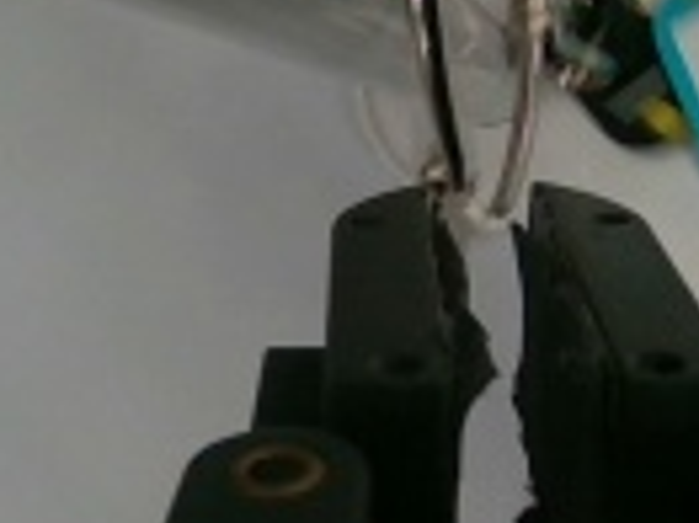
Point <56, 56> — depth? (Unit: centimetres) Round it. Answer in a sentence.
Looking through the camera, point <56, 56> is about 29 cm away.
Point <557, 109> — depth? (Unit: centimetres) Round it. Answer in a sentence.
Looking through the camera, point <557, 109> is about 25 cm away.
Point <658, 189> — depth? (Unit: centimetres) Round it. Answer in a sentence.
Looking through the camera, point <658, 189> is about 25 cm away.
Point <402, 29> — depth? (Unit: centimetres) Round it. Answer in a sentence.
Looking through the camera, point <402, 29> is about 13 cm away.
